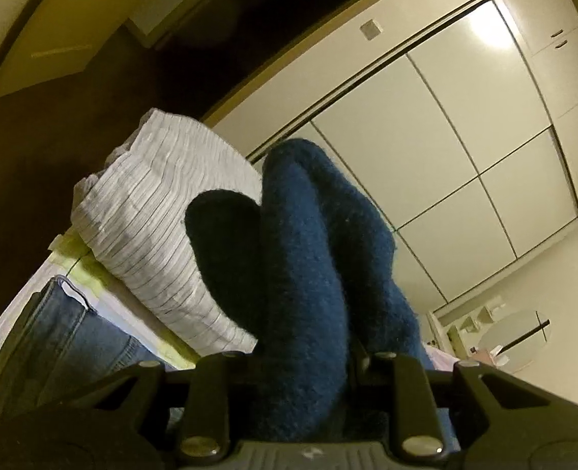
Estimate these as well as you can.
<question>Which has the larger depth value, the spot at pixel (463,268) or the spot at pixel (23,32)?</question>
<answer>spot at pixel (463,268)</answer>
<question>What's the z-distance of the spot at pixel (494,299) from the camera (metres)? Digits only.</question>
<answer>2.52</answer>
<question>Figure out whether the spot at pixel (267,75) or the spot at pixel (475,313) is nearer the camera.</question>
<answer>spot at pixel (267,75)</answer>
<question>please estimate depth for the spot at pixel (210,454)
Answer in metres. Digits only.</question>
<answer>0.06</answer>
